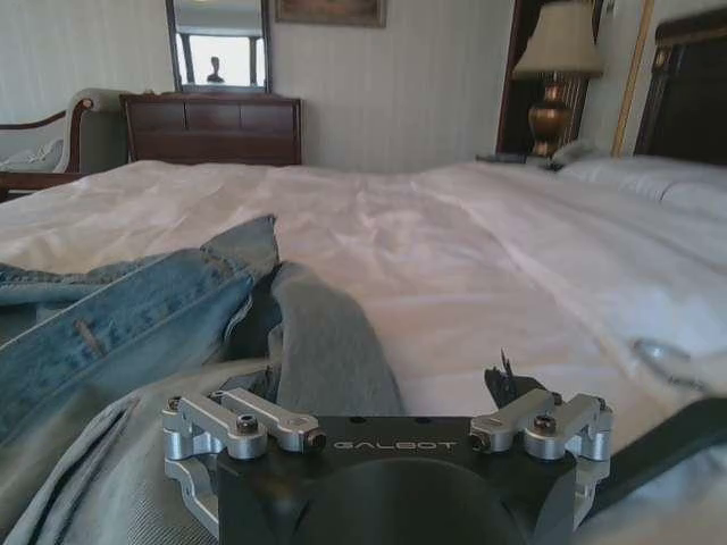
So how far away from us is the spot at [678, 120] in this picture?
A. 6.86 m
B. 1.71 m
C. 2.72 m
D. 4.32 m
B
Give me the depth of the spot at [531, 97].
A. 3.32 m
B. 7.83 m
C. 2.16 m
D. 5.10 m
A
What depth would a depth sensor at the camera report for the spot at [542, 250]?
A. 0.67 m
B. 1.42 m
A
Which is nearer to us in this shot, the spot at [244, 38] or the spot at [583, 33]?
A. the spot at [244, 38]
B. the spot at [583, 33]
B
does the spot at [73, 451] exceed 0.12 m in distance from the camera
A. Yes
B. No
A
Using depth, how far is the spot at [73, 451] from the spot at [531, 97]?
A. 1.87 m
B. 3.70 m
B
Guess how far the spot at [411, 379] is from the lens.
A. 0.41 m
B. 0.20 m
A
